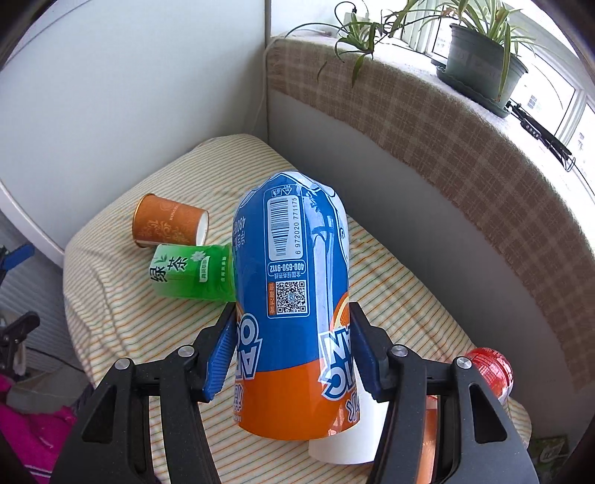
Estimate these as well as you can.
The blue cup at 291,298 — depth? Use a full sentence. Relative to the camera, the blue cup at 291,298 sits at a depth of 8.8 centimeters.
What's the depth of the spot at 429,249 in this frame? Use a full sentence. The camera sees the spot at 429,249 at a depth of 33.3 centimeters.
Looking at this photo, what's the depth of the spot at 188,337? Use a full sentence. Looking through the camera, the spot at 188,337 is about 22.1 centimeters away.
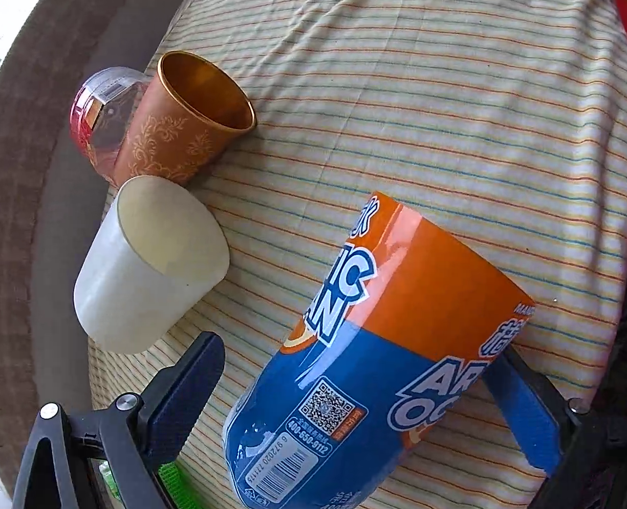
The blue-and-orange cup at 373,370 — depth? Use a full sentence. Relative to the camera, the blue-and-orange cup at 373,370 sits at a depth of 7.3 centimeters.
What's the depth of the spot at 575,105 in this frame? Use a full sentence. The camera sees the spot at 575,105 at a depth of 9.7 centimeters.
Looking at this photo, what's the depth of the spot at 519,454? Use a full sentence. Looking through the camera, the spot at 519,454 is about 9.6 centimeters away.
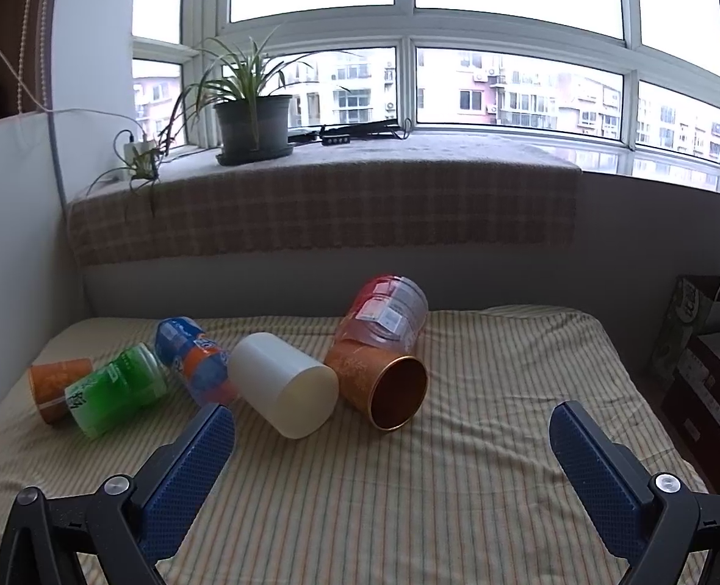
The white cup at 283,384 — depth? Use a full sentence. Relative to the camera, the white cup at 283,384 sits at a depth of 29.6 centimeters.
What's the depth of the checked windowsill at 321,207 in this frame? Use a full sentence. The camera sees the checked windowsill at 321,207 at a depth of 55.1 centimeters.
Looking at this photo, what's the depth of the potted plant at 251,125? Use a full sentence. Looking through the camera, the potted plant at 251,125 is about 59.0 centimeters away.
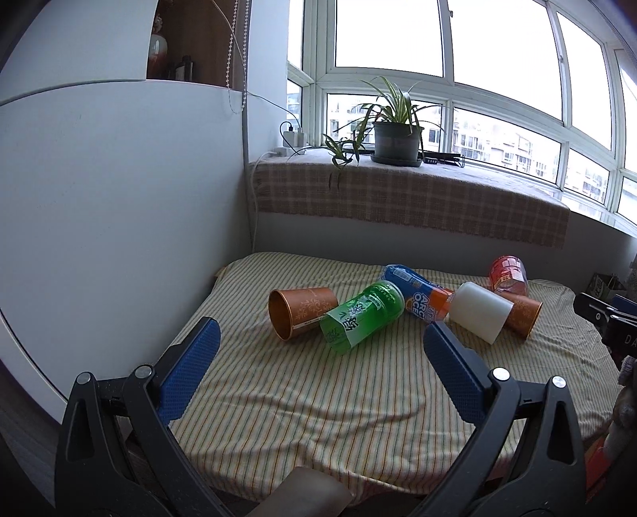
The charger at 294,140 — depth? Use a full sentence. Relative to the camera, the charger at 294,140 sits at a depth of 72.0 centimeters.
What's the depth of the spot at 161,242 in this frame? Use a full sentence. The camera sees the spot at 161,242 at a depth of 36.0 centimeters.
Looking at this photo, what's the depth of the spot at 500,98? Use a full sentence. Looking through the camera, the spot at 500,98 is about 86.9 centimeters away.
